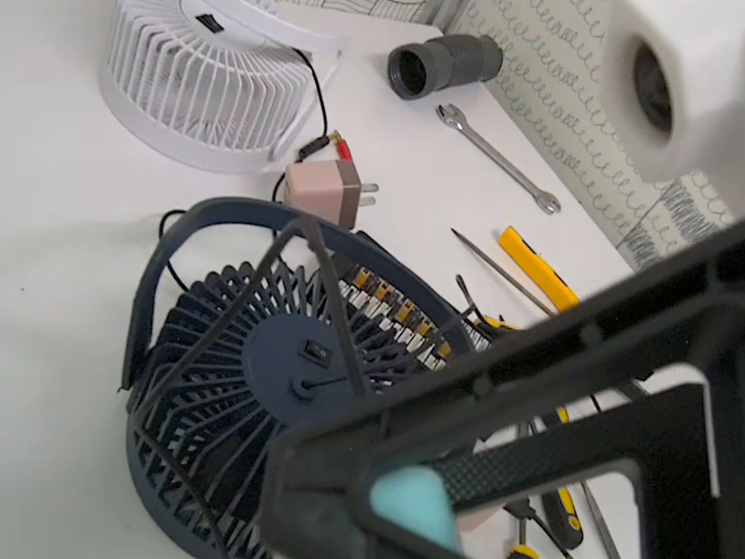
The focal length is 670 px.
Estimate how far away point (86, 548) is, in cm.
27.0
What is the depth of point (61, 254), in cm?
34.7
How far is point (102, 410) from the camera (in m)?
0.308
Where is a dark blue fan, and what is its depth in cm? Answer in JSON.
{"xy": [219, 395], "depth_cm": 26.9}
